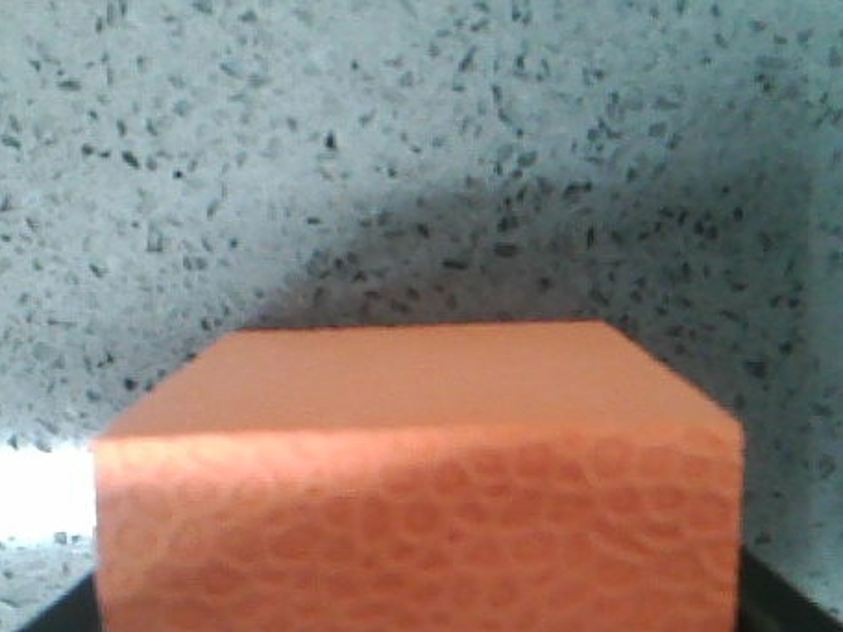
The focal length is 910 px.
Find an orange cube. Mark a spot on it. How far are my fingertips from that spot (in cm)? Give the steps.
Where the fingertips would meet: pixel (440, 568), depth: about 11.7 cm
Orange cube: pixel (405, 553), depth: about 8.3 cm
Forward = object depth - fingertip depth = 8.3 - 11.7 = -3.4 cm
Right of the fingertips: about -0.4 cm
Down from the fingertips: about -1.1 cm
Straight-line distance = sqrt(forward^2 + right^2 + down^2) = sqrt((-3.4)^2 + (-0.4)^2 + (-1.1)^2) = 3.6 cm
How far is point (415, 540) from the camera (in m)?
0.08
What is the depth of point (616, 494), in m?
0.08
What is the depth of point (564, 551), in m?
0.08
